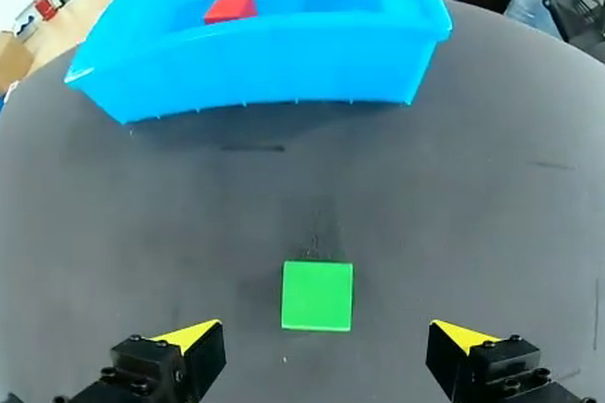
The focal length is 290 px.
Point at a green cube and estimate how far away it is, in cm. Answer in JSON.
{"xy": [317, 288], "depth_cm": 11.5}
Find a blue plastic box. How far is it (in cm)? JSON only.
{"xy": [349, 26], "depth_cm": 10.2}
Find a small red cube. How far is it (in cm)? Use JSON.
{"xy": [239, 6], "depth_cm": 14.6}
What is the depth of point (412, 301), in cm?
14.1
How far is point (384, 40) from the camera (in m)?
0.112
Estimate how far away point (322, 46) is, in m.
0.116
